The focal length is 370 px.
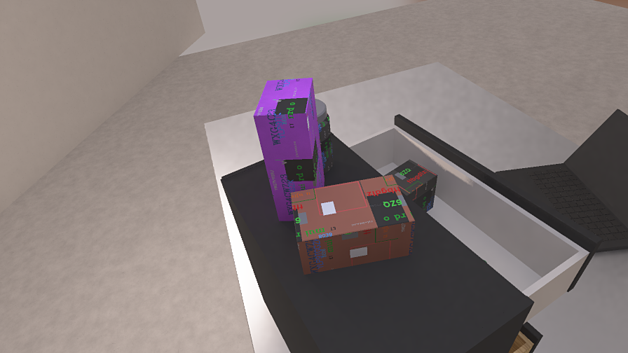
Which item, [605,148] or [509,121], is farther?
[509,121]

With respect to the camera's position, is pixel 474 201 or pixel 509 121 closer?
pixel 474 201

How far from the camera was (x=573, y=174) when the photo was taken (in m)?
1.02

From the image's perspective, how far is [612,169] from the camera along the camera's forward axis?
36.66 inches

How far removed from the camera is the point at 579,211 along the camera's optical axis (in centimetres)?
92.0

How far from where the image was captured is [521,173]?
104.8cm

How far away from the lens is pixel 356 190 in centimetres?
45.5

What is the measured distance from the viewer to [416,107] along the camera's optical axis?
4.614 ft

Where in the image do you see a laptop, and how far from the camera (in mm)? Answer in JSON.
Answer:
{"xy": [587, 183], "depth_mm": 982}

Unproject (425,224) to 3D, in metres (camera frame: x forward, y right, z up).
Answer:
(0.481, 0.147, -0.063)

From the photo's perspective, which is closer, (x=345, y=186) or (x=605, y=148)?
(x=345, y=186)

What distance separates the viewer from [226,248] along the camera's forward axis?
6.759 ft

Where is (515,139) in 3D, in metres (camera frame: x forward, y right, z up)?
(1.192, 0.657, 0.122)

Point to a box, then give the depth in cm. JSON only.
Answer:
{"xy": [289, 140], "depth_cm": 42.2}

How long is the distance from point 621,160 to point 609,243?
228mm

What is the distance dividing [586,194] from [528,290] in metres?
0.71

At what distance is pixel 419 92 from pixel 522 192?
105.1cm

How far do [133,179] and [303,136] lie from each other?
2.59m

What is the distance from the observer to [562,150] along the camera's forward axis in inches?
44.17
